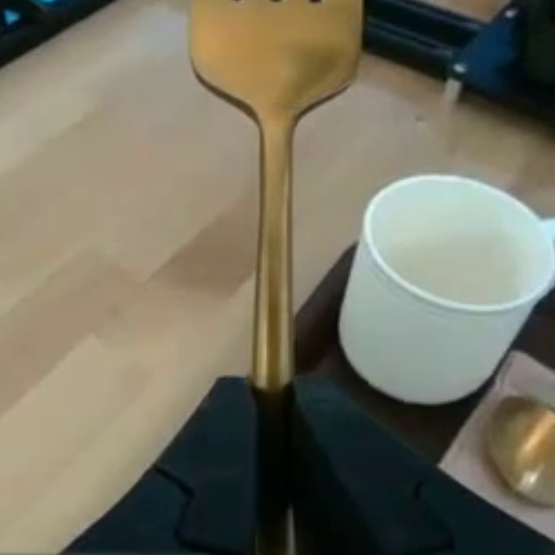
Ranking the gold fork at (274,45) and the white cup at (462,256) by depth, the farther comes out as the white cup.
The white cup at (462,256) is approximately 3.0 inches in width.
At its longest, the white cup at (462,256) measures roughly 4.4 inches.
